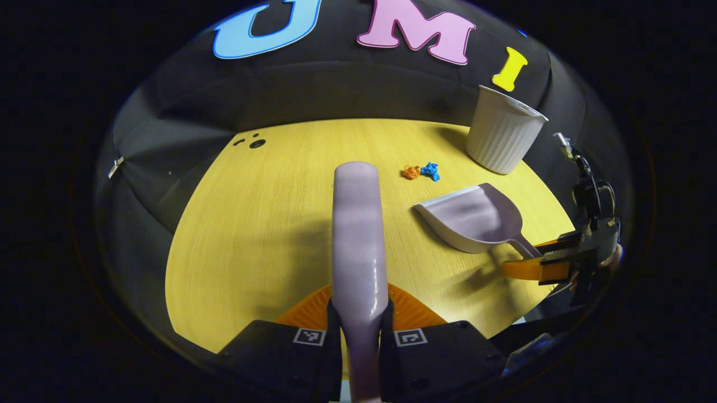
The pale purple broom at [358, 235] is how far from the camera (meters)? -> 0.122 meters from the camera.
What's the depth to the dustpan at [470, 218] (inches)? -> 11.8 inches, roughly.
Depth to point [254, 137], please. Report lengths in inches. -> The camera is 19.6 inches from point [254, 137].
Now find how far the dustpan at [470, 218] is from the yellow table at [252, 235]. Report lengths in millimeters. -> approx 405 millimeters
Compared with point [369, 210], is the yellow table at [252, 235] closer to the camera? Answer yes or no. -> no
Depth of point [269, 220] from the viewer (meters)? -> 0.289 meters or so.
